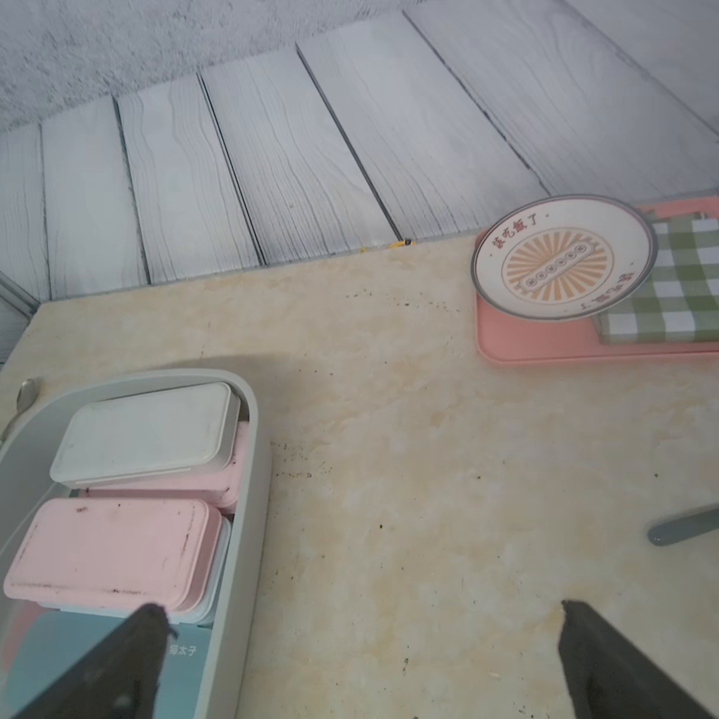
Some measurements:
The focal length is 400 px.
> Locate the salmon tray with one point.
544,343
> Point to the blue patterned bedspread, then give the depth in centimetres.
No blue patterned bedspread visible.
